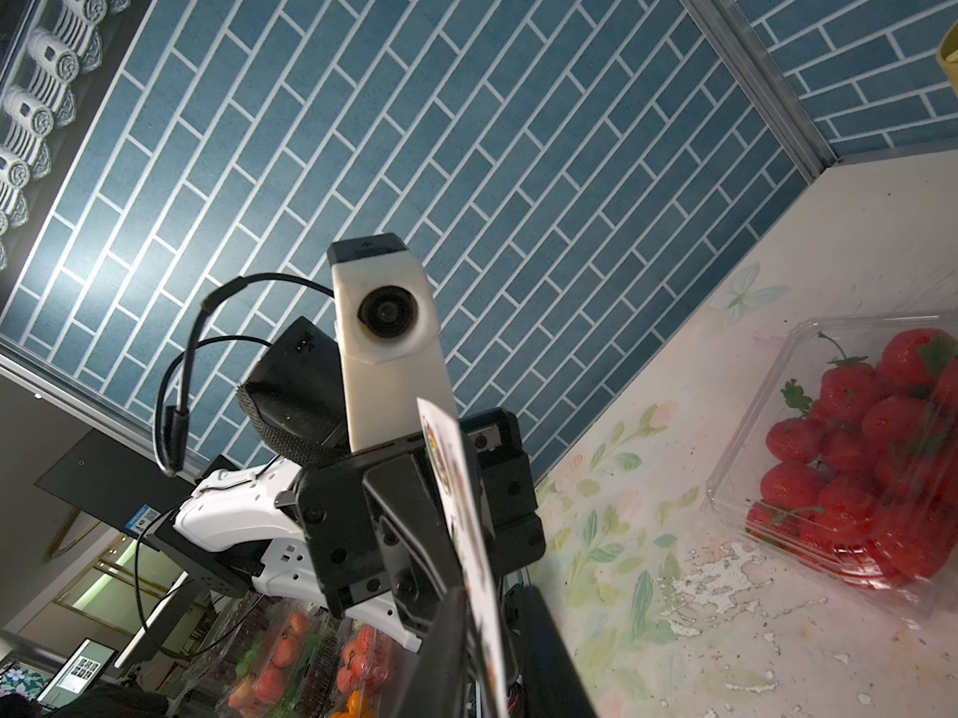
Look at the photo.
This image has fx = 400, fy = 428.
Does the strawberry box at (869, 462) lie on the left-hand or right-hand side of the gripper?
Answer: right
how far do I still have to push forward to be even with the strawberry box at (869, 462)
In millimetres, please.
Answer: 168 mm
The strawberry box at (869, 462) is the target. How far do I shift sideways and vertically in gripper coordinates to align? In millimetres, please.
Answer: right by 272 mm / down by 93 mm
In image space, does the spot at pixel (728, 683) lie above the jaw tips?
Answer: no
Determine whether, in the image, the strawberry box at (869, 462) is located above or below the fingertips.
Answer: above
